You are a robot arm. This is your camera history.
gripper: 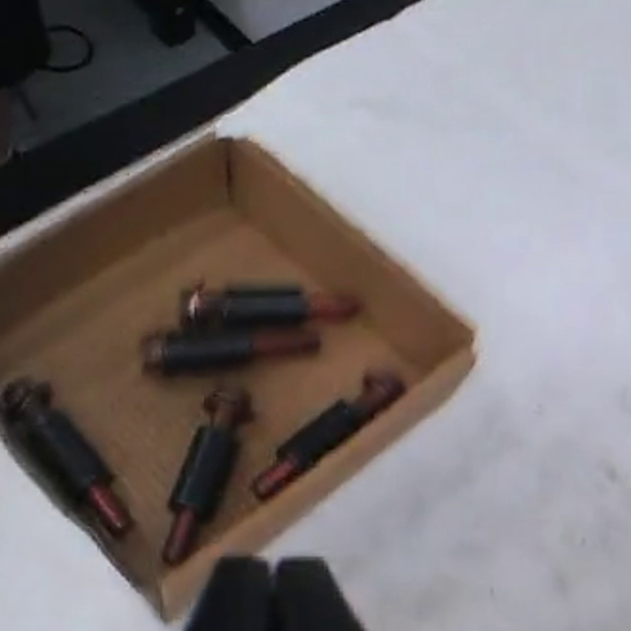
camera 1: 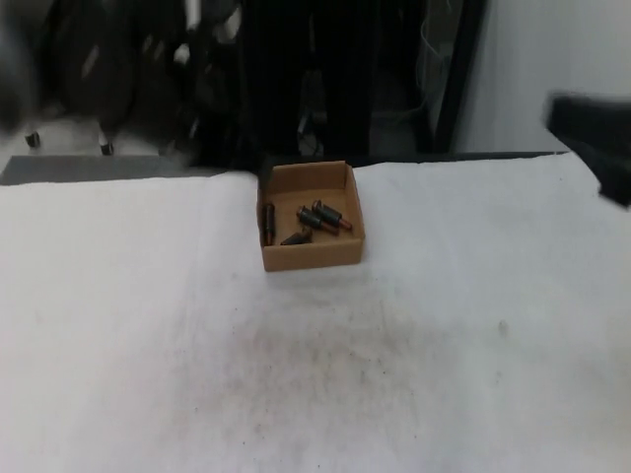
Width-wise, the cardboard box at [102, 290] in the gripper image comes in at 15.7 centimeters.
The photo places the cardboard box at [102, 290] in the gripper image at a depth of 39.6 centimeters.
